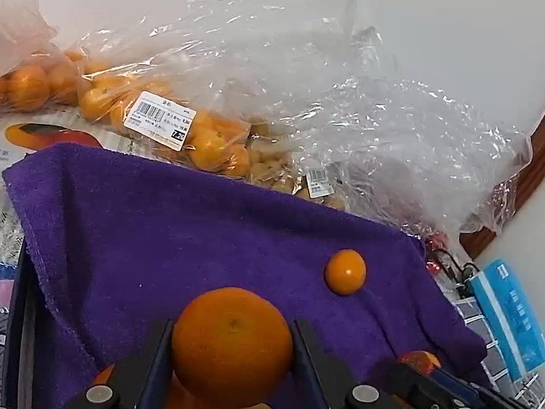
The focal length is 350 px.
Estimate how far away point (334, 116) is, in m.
0.312
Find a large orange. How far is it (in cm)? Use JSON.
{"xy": [232, 347], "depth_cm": 9.7}
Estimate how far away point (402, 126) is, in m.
0.298
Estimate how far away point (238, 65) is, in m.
0.285
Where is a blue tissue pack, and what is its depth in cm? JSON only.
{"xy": [500, 296], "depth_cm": 34.0}
